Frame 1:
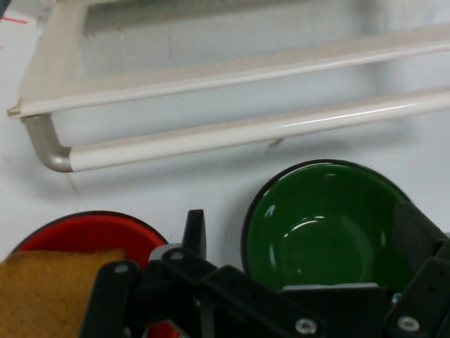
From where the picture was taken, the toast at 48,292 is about 33.0 cm away.
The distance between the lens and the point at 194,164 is 45.5 cm.
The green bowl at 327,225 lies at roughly 40.5 cm from the camera.
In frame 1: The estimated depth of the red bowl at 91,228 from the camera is 35.9 cm.
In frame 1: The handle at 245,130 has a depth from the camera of 32.0 cm.
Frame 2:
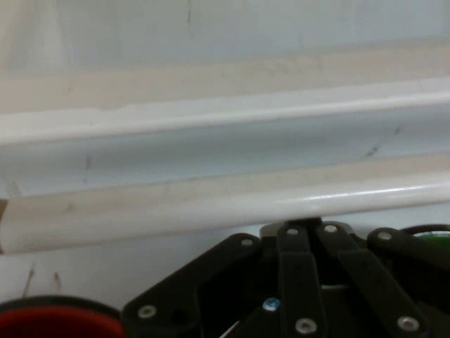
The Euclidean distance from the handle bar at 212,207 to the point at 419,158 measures 8.9 cm.
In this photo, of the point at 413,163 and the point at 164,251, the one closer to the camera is the point at 413,163.
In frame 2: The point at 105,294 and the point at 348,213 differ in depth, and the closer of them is the point at 348,213.
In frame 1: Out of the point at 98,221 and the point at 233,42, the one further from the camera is the point at 233,42.
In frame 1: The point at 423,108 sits 32.4 cm from the camera.
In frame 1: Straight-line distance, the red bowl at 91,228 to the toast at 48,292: 5.8 cm.
